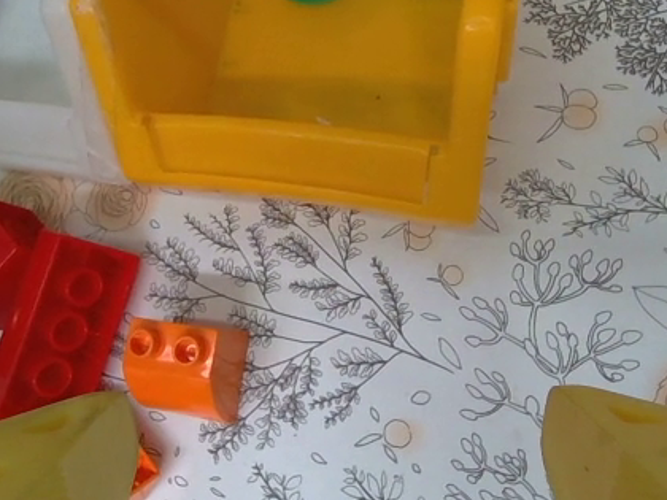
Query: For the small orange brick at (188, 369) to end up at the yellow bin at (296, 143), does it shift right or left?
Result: right
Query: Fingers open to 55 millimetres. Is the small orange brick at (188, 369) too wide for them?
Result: Nope
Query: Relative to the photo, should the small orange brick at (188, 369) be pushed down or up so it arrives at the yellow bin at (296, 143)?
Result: up
